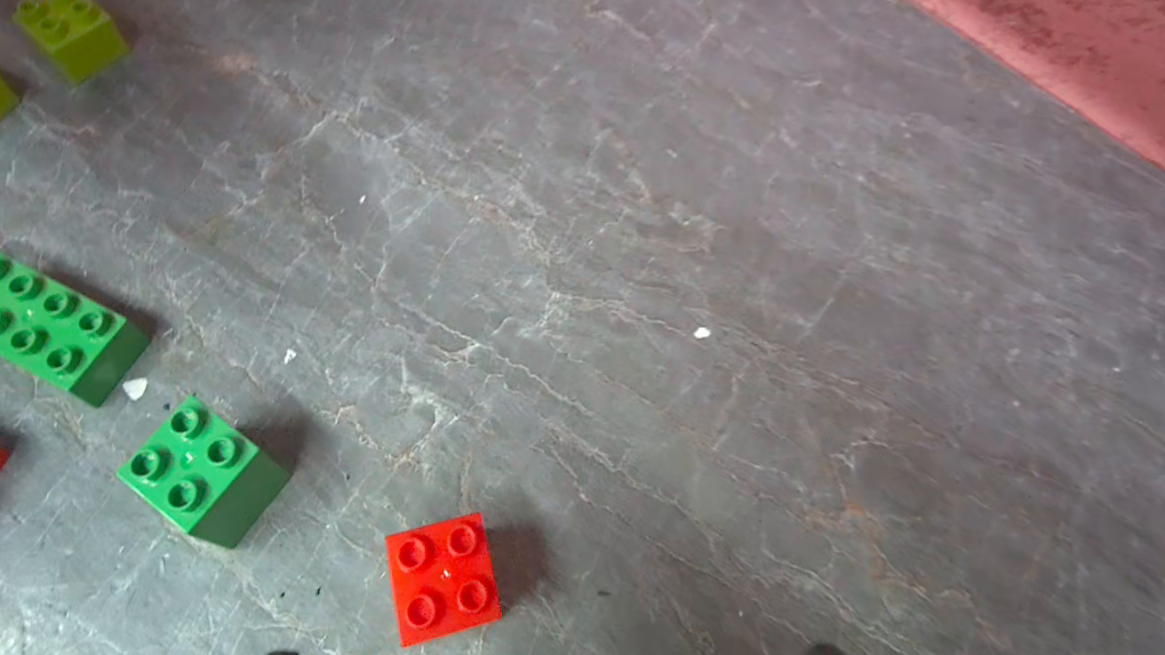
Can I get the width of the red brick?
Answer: 3.2 centimetres.
